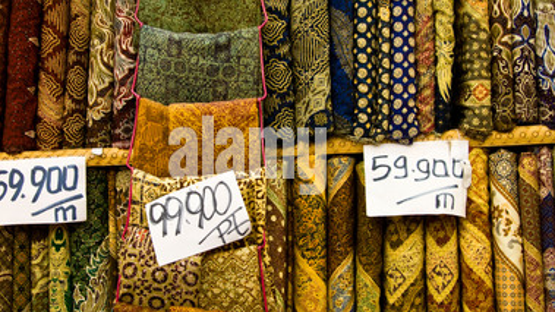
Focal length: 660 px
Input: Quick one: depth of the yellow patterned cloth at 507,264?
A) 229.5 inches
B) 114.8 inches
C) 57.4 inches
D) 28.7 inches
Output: C
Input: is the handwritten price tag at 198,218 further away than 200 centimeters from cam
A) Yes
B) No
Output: B
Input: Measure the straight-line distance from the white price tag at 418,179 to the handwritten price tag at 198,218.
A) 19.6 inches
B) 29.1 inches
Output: A
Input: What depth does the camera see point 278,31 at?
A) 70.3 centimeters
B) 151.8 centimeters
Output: B
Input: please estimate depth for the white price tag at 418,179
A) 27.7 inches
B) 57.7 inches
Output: B
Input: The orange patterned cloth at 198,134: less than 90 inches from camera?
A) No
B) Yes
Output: B
